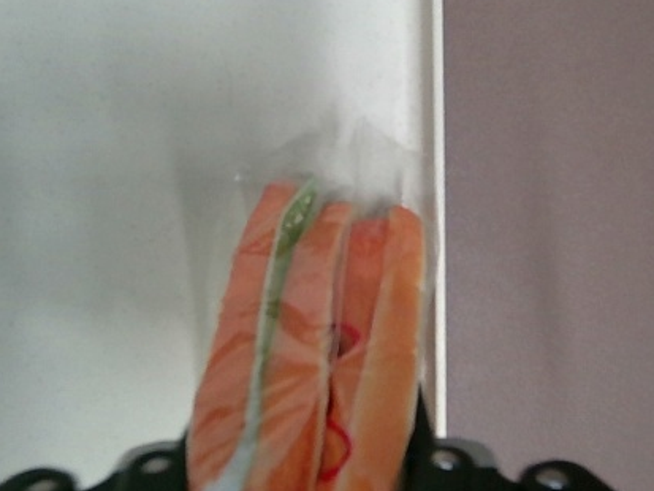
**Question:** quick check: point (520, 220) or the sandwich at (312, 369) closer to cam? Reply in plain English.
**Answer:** Of point (520, 220) and the sandwich at (312, 369), nearest the camera position is the sandwich at (312, 369).

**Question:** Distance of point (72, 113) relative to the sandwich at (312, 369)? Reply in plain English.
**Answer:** As the crow flies, the sandwich at (312, 369) to point (72, 113) is 12.3 cm.

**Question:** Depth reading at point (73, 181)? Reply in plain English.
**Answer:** The estimated depth of point (73, 181) from the camera is 19.8 cm.

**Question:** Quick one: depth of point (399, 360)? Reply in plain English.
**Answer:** Looking through the camera, point (399, 360) is about 13.3 cm away.

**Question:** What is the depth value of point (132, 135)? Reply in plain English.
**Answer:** In camera coordinates, point (132, 135) has a depth of 19.7 cm.

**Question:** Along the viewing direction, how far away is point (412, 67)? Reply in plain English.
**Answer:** The estimated depth of point (412, 67) from the camera is 20.1 cm.

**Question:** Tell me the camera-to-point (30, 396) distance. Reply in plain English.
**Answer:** From the viewpoint of this photo, point (30, 396) is 20.4 cm away.

